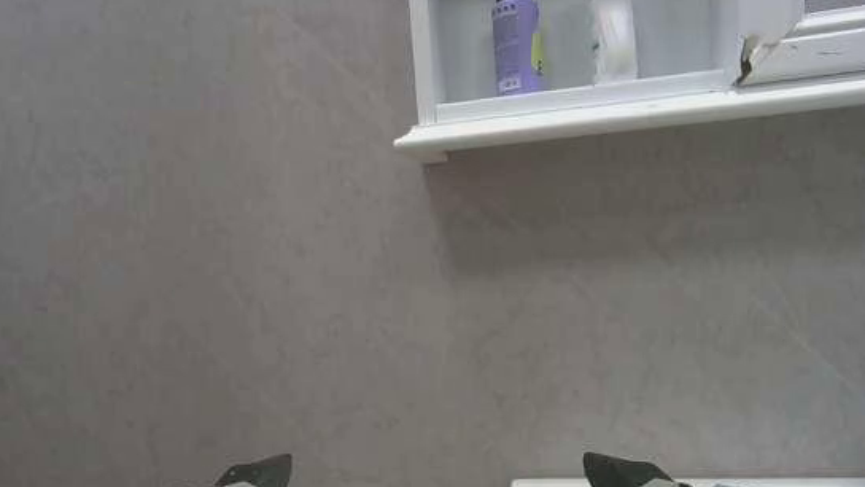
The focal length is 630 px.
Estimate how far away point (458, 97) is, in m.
0.670
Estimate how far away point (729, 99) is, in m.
0.510
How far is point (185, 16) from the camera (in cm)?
71.8
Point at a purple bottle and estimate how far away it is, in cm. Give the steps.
Location: (515, 11)
Endpoints: (493, 32), (537, 29)
Size in the image = sqrt((537 - 493)^2 + (32 - 29)^2) = 44 px
True size ≈ 4.1 cm
Distance from the camera = focal length * true size / size in the image = 630 * 4.1 / 44 = 58.7 cm
